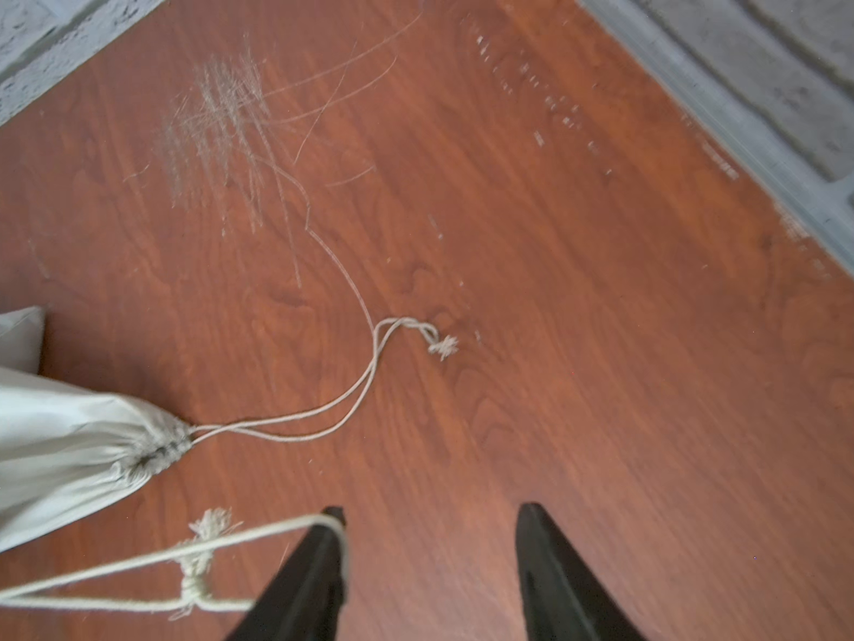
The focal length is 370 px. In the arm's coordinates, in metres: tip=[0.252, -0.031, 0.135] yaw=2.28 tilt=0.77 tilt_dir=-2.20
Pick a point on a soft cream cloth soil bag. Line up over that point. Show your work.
Soft cream cloth soil bag: pixel (43, 448)
Going straight down, the gripper lands at: (484, 474)
Offset right in the picture ≈ -0.281 m
Offset up in the picture ≈ 0.010 m
Picture right, in the arm's axes = (cos(yaw), sin(yaw)) = (cos(2.28), sin(2.28)) = (-0.651, 0.759)
Picture up, in the arm's axes = (-sin(yaw), cos(yaw)) = (-0.759, -0.651)
Move = offset right × picture right + offset up × picture up = -0.281 × (-0.651, 0.759) + 0.010 × (-0.759, -0.651) = (0.175, -0.220) m
Goal = tip + move = (0.252, -0.031) + (0.175, -0.220) = (0.427, -0.251) m
Length of the move = √(0.175² + (-0.220)²) = 0.281 m
Lined up before the move (within 0.02 m)? 0.281 ≥ 0.02, so no
